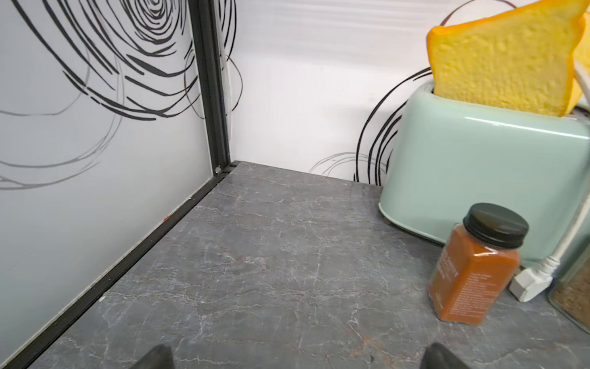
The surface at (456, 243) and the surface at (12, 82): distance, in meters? 0.408
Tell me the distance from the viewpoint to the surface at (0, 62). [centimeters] 23.0
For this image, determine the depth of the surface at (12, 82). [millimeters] 238
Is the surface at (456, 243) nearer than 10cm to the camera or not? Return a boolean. False
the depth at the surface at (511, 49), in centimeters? 23.9
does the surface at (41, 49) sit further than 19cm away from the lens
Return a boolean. True
